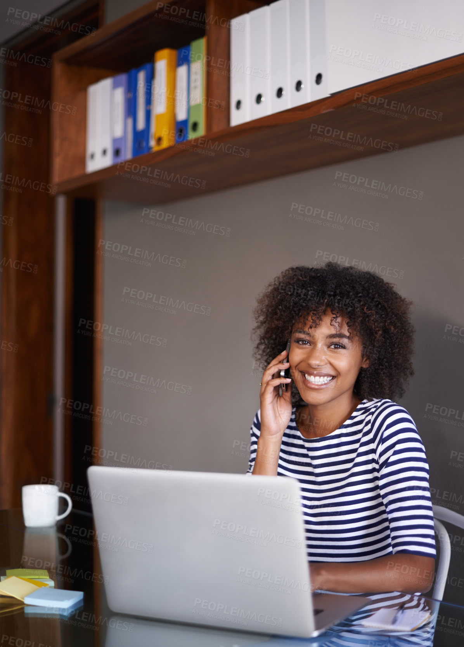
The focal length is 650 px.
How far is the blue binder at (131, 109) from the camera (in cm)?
242.8
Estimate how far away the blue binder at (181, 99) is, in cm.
219.9
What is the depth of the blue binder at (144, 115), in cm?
238.3
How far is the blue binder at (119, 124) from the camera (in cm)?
247.5
